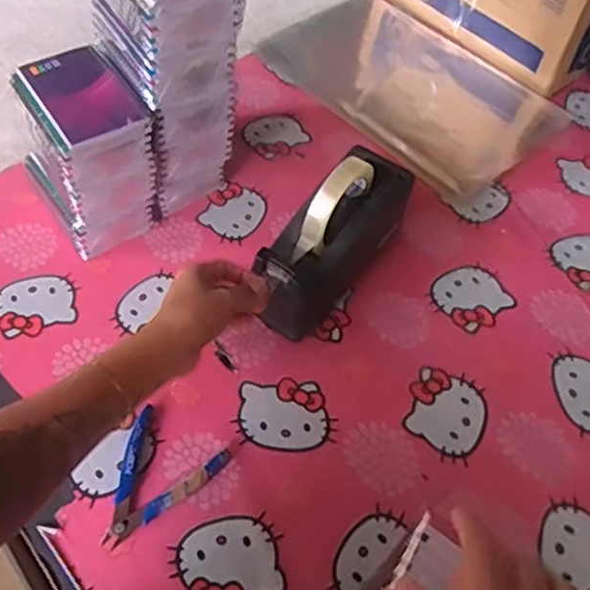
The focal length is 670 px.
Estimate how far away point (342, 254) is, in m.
0.63
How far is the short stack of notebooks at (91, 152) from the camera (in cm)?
69.3
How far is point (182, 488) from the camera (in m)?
0.56
